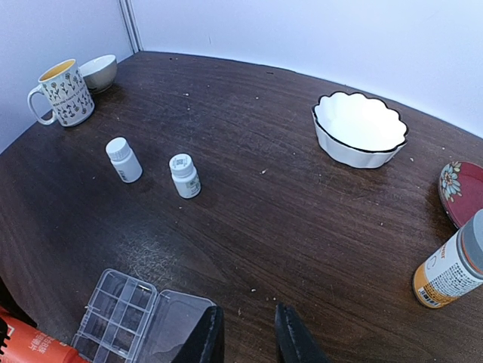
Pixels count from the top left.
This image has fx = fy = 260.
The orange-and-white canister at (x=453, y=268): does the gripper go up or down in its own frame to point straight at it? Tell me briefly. The gripper should go down.
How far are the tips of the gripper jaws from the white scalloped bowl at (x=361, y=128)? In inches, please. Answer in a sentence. Measured at the fingertips, my distance to the white scalloped bowl at (x=361, y=128) is 13.6 inches.
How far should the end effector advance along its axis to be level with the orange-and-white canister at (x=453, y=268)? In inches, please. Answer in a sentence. To be level with the orange-and-white canister at (x=453, y=268), the gripper must still advance 1.9 inches.
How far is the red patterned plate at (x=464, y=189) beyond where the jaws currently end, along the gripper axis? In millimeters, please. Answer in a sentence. The remaining forward travel before the fingers are even with the red patterned plate at (x=464, y=189) is 184 millimeters.
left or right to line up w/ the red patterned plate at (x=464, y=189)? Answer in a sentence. To line up with the red patterned plate at (x=464, y=189), the gripper must shift right.
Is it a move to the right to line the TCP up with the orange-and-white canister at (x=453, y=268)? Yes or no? Yes.
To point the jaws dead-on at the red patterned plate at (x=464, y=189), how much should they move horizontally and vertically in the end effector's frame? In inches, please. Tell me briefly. You'd move 12.3 inches right and 1.4 inches down.
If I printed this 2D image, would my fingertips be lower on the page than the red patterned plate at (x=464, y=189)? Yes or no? Yes.
